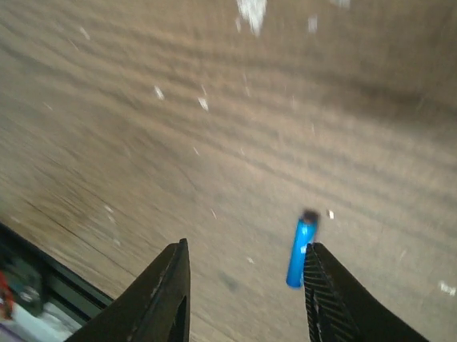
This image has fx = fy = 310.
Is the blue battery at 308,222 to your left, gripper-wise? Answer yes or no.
no

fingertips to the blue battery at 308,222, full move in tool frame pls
right 1.1 inches, down 1.5 inches, forward 2.7 inches

